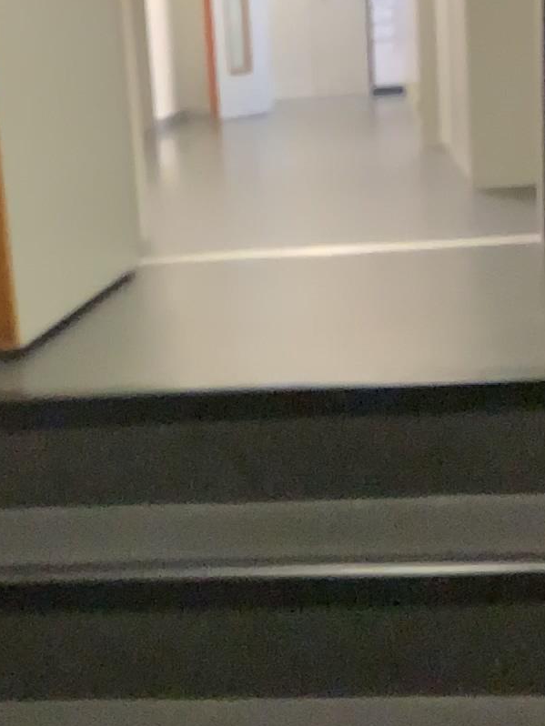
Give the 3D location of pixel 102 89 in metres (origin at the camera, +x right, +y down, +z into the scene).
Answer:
(-0.33, -0.52, 2.82)

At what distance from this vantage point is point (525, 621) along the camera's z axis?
1.78 meters

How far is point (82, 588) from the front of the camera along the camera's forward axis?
71.6 inches

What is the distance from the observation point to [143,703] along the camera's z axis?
1802mm

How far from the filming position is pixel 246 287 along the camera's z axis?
2879mm

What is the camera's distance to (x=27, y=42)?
2492 millimetres

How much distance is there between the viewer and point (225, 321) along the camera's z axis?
2.55 metres

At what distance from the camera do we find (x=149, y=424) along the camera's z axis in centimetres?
204

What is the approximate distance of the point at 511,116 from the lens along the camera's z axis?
4.36 metres

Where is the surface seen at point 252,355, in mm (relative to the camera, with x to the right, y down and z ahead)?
(-31, -11, 2259)

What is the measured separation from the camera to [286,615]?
180 cm
